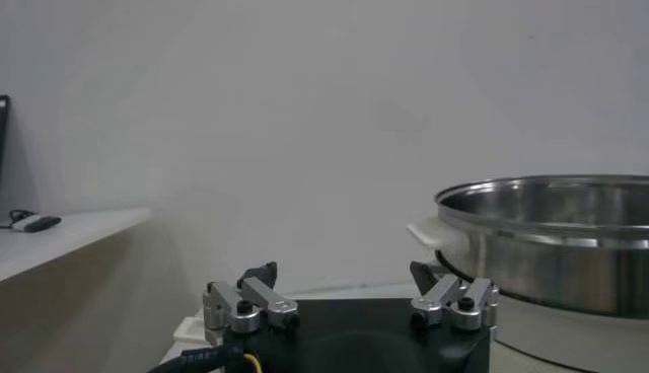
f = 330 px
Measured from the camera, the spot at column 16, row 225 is 50.4 cm away.
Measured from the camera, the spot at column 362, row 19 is 60.0 cm away.
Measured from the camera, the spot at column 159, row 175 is 63.3 cm away.
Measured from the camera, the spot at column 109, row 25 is 58.7 cm away.
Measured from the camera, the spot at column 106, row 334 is 68.4 cm away.
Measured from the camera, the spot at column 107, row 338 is 68.6 cm away.
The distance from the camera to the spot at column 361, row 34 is 60.4 cm.
